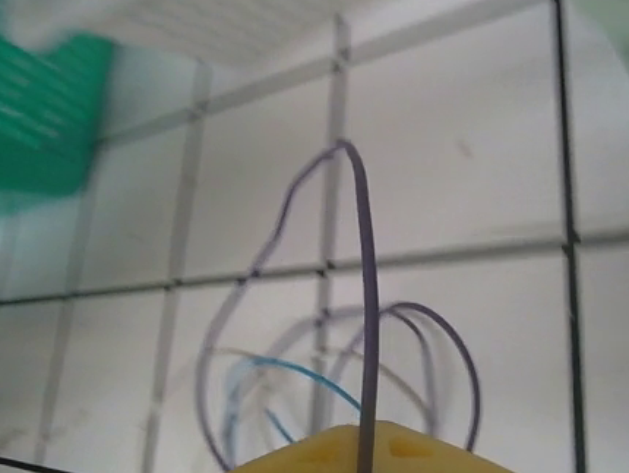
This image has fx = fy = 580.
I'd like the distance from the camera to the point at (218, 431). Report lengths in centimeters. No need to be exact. Looks like 26cm.
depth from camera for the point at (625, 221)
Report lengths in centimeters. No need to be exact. 17cm.
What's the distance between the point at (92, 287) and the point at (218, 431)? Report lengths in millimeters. The distance is about 140mm.
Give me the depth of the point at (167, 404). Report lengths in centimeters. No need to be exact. 28cm or so.
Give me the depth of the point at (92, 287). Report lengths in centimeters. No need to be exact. Around 35cm.
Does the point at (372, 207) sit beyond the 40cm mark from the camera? no
